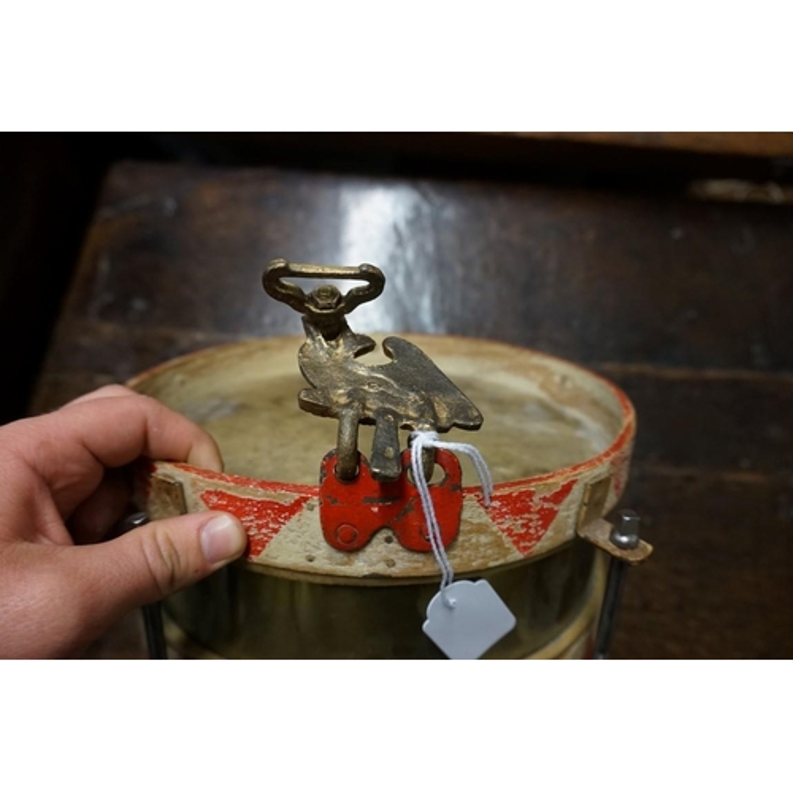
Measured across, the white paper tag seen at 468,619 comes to 28mm.
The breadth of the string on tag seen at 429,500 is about 23mm.
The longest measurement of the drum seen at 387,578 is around 172mm.
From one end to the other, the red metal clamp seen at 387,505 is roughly 47mm.
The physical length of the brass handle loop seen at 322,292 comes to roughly 40mm.
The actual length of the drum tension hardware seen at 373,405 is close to 100mm.
